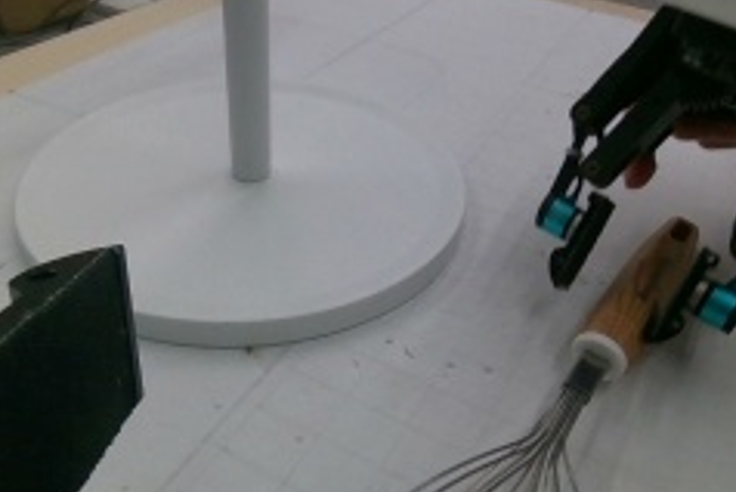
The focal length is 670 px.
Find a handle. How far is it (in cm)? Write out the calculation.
Location: (641, 292)
Endpoints: (614, 280), (664, 311)
Apparent size = sqrt((664 - 614)^2 + (311 - 280)^2) = 59 px
Real size ≈ 2.2 cm
Depth = focal length * real size / apparent size = 670 * 2.2 / 59 = 25.0 cm
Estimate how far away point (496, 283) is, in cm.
29.3
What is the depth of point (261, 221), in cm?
29.7
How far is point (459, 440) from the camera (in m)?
0.23
